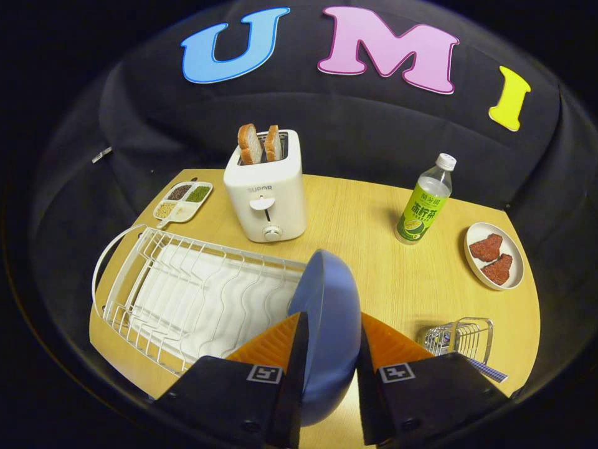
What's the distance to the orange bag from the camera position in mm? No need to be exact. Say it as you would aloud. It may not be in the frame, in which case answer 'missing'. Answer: missing
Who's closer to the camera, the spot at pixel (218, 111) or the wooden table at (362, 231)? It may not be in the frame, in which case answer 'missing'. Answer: The wooden table at (362, 231)
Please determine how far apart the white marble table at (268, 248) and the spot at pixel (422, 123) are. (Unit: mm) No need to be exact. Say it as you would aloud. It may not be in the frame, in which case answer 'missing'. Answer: missing
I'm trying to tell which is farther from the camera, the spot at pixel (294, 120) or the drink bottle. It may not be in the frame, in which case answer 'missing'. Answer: The spot at pixel (294, 120)
